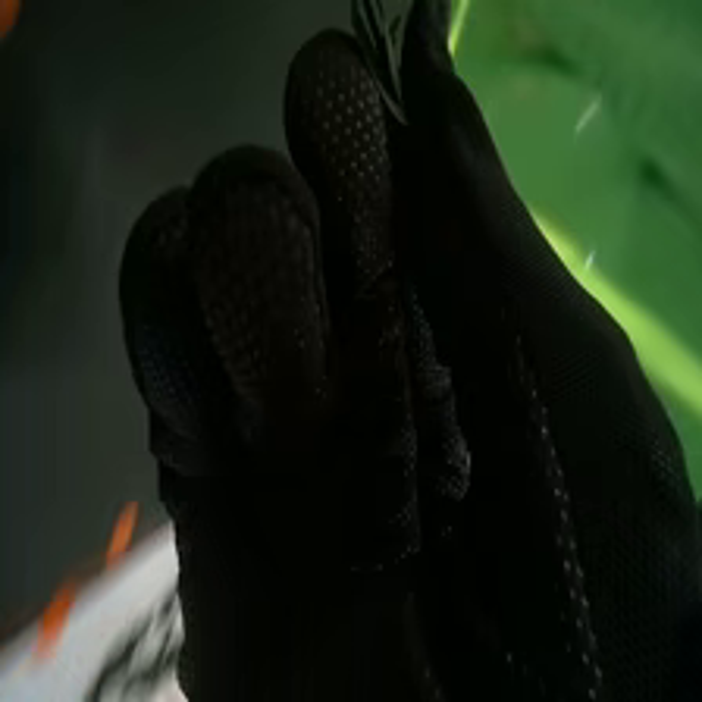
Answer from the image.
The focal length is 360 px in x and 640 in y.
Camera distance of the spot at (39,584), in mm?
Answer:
Somewhere near 131mm.
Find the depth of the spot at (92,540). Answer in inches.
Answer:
5.9in or so.
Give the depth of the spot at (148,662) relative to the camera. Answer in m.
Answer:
Roughly 0.224m from the viewpoint.
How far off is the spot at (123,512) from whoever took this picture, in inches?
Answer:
Around 6.4in.
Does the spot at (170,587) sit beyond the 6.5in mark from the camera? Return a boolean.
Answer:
True
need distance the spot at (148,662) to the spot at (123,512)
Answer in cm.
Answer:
Around 9.6cm.
